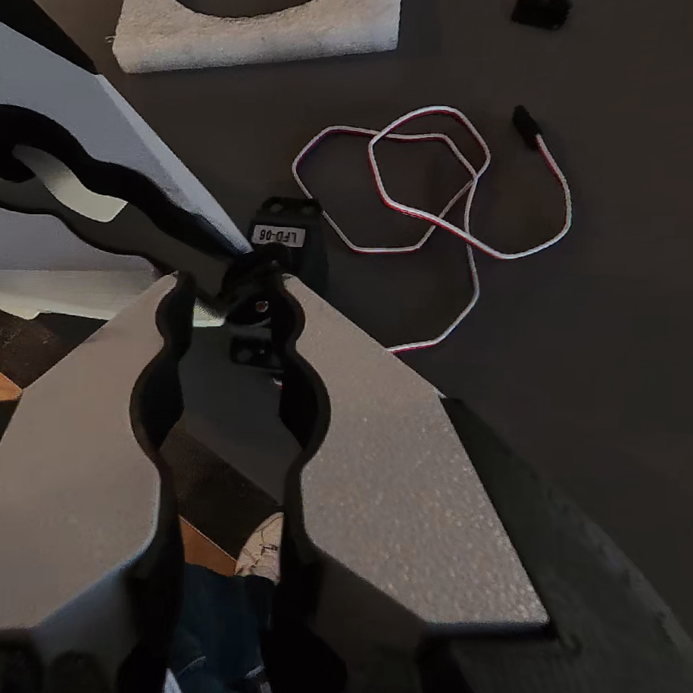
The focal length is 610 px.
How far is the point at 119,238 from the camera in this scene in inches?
8.86

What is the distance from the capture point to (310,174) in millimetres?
228

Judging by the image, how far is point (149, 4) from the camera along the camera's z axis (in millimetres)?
246

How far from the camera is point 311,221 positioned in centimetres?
17.7

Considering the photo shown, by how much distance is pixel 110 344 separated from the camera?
10.2 centimetres

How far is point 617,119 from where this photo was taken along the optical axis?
227 millimetres

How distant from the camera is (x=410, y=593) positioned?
70 millimetres

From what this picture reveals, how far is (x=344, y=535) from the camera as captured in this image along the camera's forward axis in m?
0.075

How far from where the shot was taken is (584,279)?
8.20 inches
